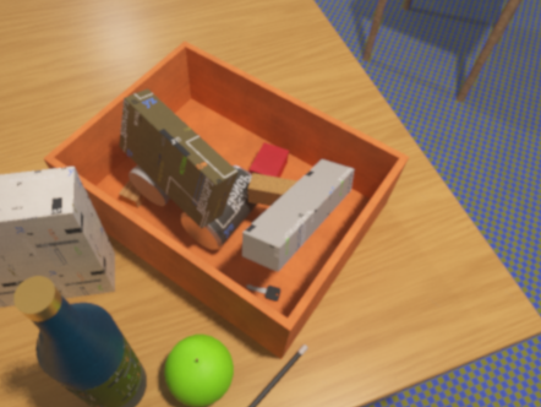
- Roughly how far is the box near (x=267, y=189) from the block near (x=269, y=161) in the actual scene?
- Roughly 0.119 m.
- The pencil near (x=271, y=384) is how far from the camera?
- About 0.612 m from the camera.
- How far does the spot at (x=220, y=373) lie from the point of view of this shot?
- Looks like 0.557 m.
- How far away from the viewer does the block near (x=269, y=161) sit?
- It's about 0.765 m away.
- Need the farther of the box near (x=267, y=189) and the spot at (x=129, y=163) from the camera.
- I'd go with the spot at (x=129, y=163).
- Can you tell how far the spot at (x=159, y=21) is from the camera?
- About 0.989 m from the camera.
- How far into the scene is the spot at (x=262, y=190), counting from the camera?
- 0.655 m, roughly.
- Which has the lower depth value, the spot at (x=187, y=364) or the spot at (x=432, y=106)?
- The spot at (x=187, y=364).
